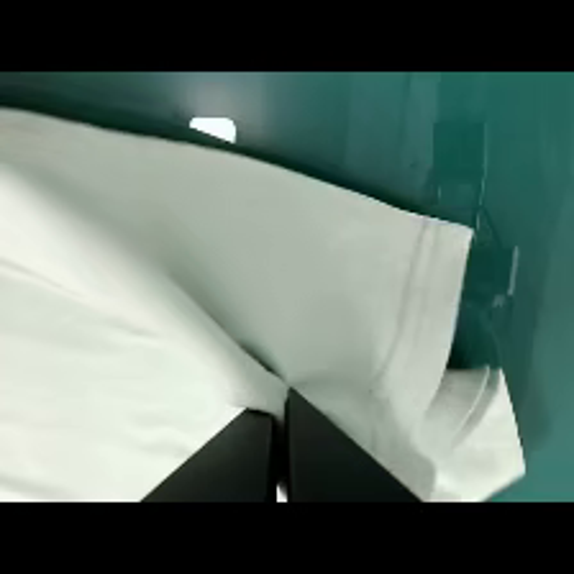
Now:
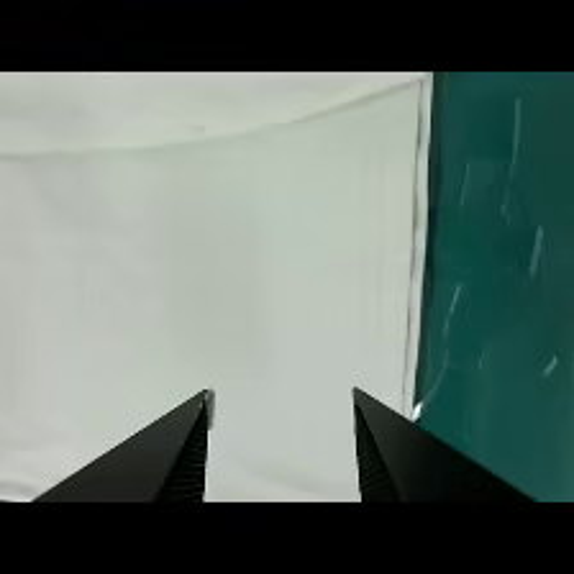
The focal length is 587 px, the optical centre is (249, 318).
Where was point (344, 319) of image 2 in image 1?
out of view
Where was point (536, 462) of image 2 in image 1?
out of view
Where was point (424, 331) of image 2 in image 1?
out of view
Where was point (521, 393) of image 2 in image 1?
out of view
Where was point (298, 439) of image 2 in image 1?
out of view
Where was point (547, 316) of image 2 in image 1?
out of view
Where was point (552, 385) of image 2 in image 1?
out of view
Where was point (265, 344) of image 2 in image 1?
out of view
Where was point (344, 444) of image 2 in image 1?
out of view
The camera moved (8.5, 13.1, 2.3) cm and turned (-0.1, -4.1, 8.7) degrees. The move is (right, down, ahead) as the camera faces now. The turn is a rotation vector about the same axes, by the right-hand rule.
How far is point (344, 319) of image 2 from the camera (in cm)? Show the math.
Match in image 1: out of view, so can't triangulate
Estimated depth ≈ 30.0 cm
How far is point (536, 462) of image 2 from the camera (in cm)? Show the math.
Match in image 1: out of view, so can't triangulate
Estimated depth ≈ 29.4 cm
